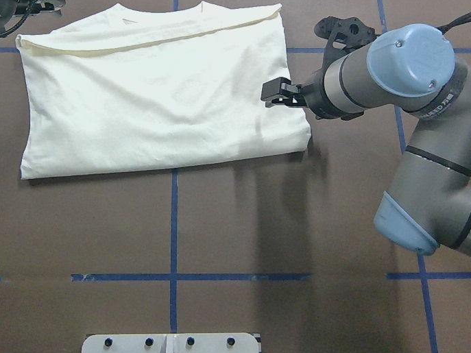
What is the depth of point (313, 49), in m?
0.90
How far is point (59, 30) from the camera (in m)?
0.90
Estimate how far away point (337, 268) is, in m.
0.76
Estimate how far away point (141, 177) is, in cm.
81.6
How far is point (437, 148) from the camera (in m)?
0.54
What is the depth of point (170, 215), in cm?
79.1
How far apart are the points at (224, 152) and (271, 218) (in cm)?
13.3
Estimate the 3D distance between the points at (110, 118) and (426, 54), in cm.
51.5
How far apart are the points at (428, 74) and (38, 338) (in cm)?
65.1
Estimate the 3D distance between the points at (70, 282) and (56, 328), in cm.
6.8
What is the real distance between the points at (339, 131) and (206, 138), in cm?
23.8
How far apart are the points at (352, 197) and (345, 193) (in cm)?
1.3
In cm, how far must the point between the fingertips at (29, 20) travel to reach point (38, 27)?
18.7
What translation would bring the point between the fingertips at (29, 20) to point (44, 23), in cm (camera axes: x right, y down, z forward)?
-3.4, -2.9, 18.7
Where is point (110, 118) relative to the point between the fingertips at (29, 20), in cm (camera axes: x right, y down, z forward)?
10.7, 15.1, 10.3
